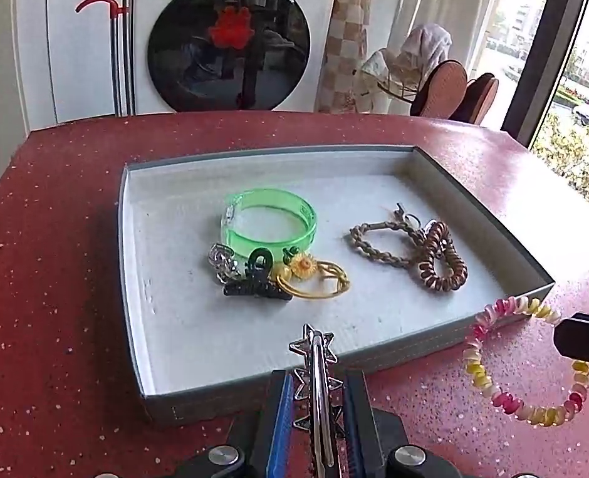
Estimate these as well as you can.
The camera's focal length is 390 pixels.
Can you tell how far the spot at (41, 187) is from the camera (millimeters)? Estimated at 326 mm.
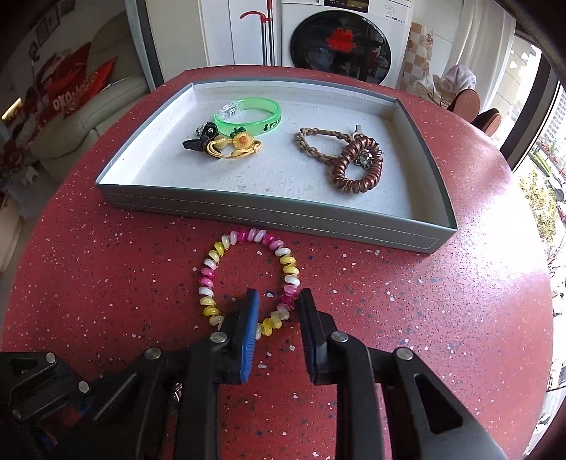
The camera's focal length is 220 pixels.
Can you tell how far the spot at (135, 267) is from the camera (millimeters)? Estimated at 139 mm.
